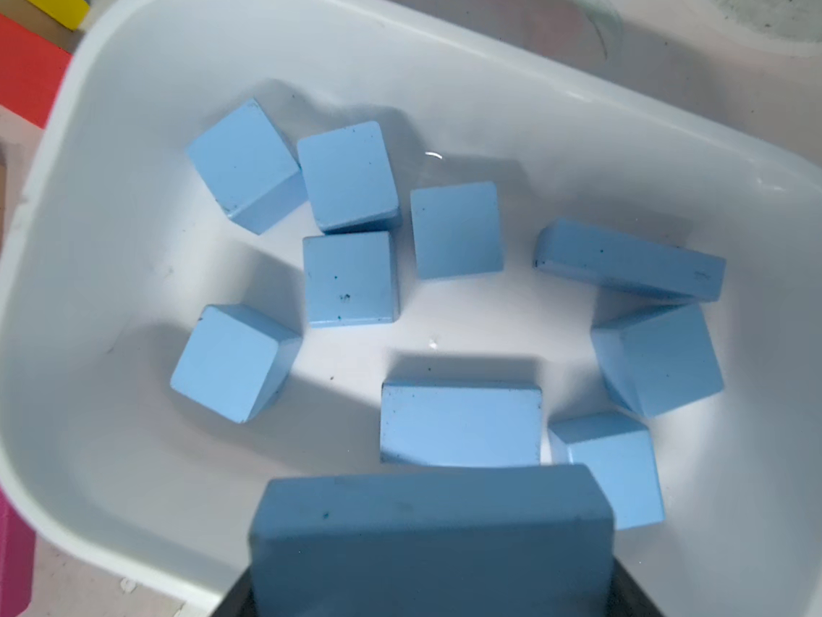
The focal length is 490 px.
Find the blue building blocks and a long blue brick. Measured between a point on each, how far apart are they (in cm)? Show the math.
Blue building blocks: pixel (352, 276), depth ≈ 16.8 cm
Long blue brick: pixel (431, 565), depth ≈ 7.7 cm
Gap in the image plane ≈ 5.3 cm
Depth gap = 16.8 − 7.7 = 9.1 cm
Total distance = √(gap in the image plane² + depth gap²) = √(5.3² + 9.1²) = 10.5 cm
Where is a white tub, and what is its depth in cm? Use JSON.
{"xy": [811, 464], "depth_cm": 14.8}
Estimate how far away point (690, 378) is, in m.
0.167
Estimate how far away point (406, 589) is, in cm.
7.7
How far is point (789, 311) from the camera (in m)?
0.163
